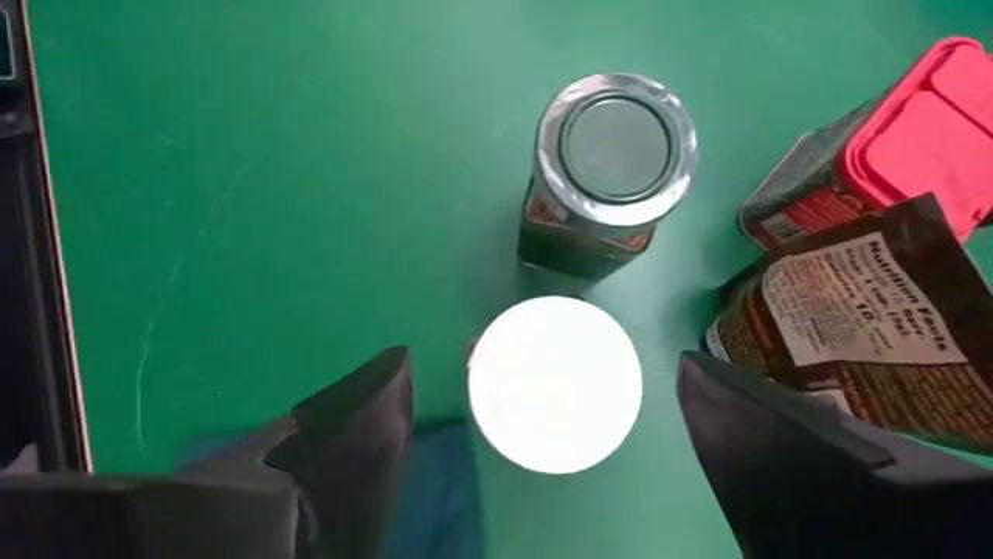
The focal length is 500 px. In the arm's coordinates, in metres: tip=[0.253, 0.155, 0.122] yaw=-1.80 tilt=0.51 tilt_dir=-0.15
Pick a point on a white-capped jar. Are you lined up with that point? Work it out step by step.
White-capped jar: pixel (554, 385)
Going straight down, the gripper lands at: (548, 365)
Gap right in the image: about 0.001 m
Gap up in the image: about -0.006 m
Image right, in the arm's axes = (cos(yaw), sin(yaw)) = (cos(-1.80), sin(-1.80)) = (-0.227, -0.974)
Image up, in the arm's axes = (-sin(yaw), cos(yaw)) = (0.974, -0.227)
Move = gap right * image right + gap up * image up = 0.001 * (-0.227, -0.974) + (-0.006) * (0.974, -0.227) = (-0.006, 0.000) m
New position = tip + move = (0.253, 0.155) + (-0.006, 0.000) = (0.247, 0.155) m
Distance to move = sqrt((-0.006)^2 + 0.000^2) = 0.006 m
Lined up (within 0.02 m)? 0.006 < 0.02, so yes
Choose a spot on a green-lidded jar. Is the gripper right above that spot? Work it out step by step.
Green-lidded jar: pixel (615, 148)
Going straight down, the gripper lands at: (548, 365)
Gap right in the image: about 0.018 m
Gap up in the image: about 0.056 m
Image right, in the arm's axes = (cos(yaw), sin(yaw)) = (cos(-1.80), sin(-1.80)) = (-0.227, -0.974)
Image up, in the arm's axes = (-sin(yaw), cos(yaw)) = (0.974, -0.227)
Move = gap right * image right + gap up * image up = 0.018 * (-0.227, -0.974) + 0.056 * (0.974, -0.227) = (0.050, -0.030) m
New position = tip + move = (0.253, 0.155) + (0.050, -0.030) = (0.303, 0.125) m
Distance to move = sqrt(0.050^2 + (-0.030)^2) = 0.058 m
Lined up (within 0.02 m)? 0.058 >= 0.02, so no
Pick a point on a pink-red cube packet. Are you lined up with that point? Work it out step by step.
Pink-red cube packet: pixel (891, 132)
Going straight down, the gripper lands at: (548, 365)
Gap right in the image: about 0.113 m
Gap up in the image: about 0.075 m
Image right, in the arm's axes = (cos(yaw), sin(yaw)) = (cos(-1.80), sin(-1.80)) = (-0.227, -0.974)
Image up, in the arm's axes = (-sin(yaw), cos(yaw)) = (0.974, -0.227)
Move = gap right * image right + gap up * image up = 0.113 * (-0.227, -0.974) + 0.075 * (0.974, -0.227) = (0.047, -0.127) m
New position = tip + move = (0.253, 0.155) + (0.047, -0.127) = (0.300, 0.028) m
Distance to move = sqrt(0.047^2 + (-0.127)^2) = 0.135 m
Lined up (within 0.02 m)? 0.135 >= 0.02, so no
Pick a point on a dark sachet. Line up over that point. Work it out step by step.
Dark sachet: pixel (840, 311)
Going straight down, the gripper lands at: (548, 365)
Gap right in the image: about 0.091 m
Gap up in the image: about 0.016 m
Image right, in the arm's axes = (cos(yaw), sin(yaw)) = (cos(-1.80), sin(-1.80)) = (-0.227, -0.974)
Image up, in the arm's axes = (-sin(yaw), cos(yaw)) = (0.974, -0.227)
Move = gap right * image right + gap up * image up = 0.091 * (-0.227, -0.974) + 0.016 * (0.974, -0.227) = (-0.005, -0.092) m
New position = tip + move = (0.253, 0.155) + (-0.005, -0.092) = (0.248, 0.063) m
Distance to move = sqrt((-0.005)^2 + (-0.092)^2) = 0.092 m
Lined up already (within 0.02 m)? 0.092 >= 0.02, so no
